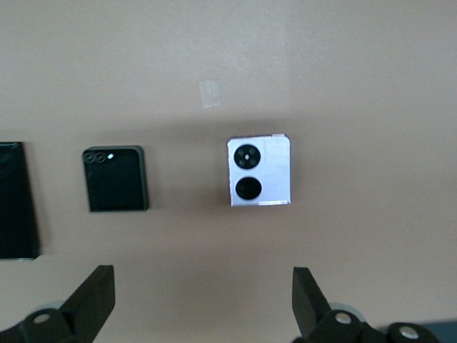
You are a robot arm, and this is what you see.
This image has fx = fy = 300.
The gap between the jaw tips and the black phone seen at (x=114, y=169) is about 9.8 inches.
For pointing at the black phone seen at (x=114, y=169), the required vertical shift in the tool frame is up.
